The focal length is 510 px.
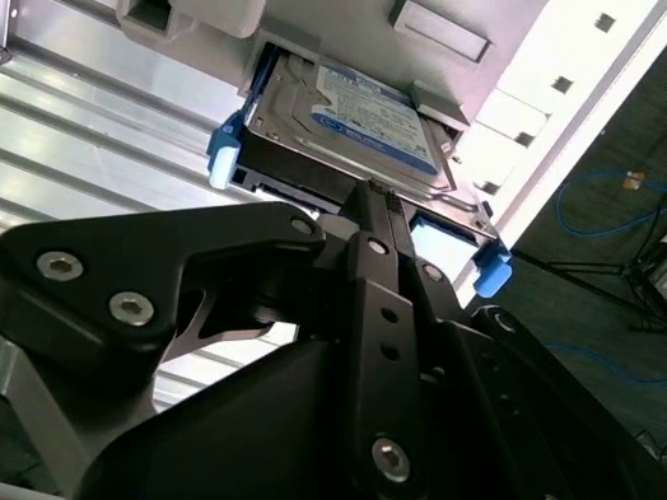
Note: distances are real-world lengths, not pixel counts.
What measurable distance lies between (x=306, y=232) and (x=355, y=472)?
6.2cm

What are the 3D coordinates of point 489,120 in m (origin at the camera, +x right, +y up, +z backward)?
(0.101, 0.084, -0.323)

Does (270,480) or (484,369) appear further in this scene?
(484,369)

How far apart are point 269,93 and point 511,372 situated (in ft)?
0.490

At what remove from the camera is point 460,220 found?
188 millimetres

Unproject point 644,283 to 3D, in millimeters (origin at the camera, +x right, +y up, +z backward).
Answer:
(741, -79, -1187)

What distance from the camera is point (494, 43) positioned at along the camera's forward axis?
28.2 cm

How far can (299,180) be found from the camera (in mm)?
179

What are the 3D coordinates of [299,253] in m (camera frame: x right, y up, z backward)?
(-0.007, -0.001, -0.110)

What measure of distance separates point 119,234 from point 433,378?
0.204 feet

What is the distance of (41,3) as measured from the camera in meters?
0.287

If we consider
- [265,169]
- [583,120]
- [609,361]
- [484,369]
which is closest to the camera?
[484,369]

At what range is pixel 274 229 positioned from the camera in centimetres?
10.9

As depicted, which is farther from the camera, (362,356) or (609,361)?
(609,361)

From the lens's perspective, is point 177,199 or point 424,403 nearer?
point 424,403

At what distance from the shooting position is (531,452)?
0.075 m

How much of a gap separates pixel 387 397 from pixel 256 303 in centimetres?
4.7

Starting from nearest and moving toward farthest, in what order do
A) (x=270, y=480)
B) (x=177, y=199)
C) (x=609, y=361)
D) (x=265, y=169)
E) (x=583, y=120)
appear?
1. (x=270, y=480)
2. (x=265, y=169)
3. (x=583, y=120)
4. (x=177, y=199)
5. (x=609, y=361)

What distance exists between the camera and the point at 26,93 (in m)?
0.317

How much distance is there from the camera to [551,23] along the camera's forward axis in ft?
0.952

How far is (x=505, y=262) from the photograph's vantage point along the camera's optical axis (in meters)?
0.187

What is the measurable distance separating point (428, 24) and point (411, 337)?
236mm
